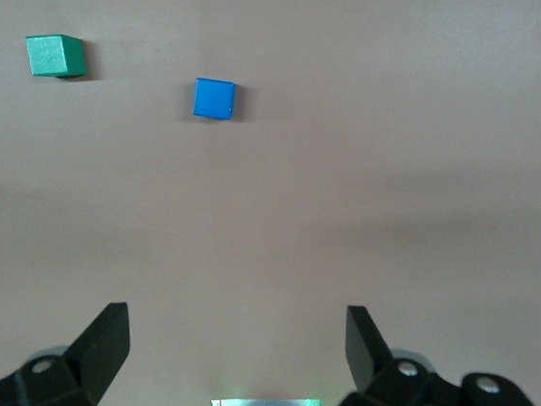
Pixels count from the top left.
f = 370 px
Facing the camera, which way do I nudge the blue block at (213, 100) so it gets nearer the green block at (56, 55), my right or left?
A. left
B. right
B
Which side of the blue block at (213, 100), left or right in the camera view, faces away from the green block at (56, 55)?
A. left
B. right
B
